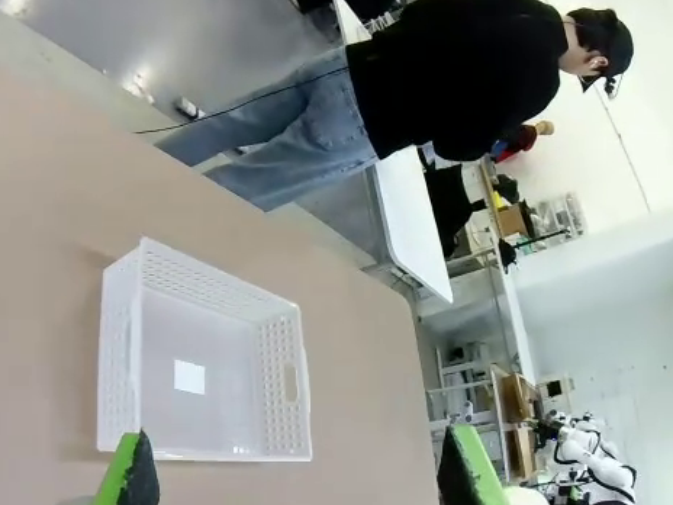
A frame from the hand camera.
### Estimate the distance between the camera and pixel column 580, row 29. No need to be exact. Tell me briefly.
Roughly 113 centimetres from the viewpoint.

### What's the z-distance of pixel column 473, row 241 from the camera? No need to be exact. Tell me briefly.
The depth is 405 centimetres.

### Say the depth of pixel column 538, row 319. No need to be exact. Tell me briefly.
Somewhere near 456 centimetres.

### Judge whether pixel column 128, row 166 lies more than 30 centimetres away from the camera. (Y/N)
Y.

### Would you say pixel column 343, row 494 sits under 60 centimetres away from the camera? (Y/N)
N.

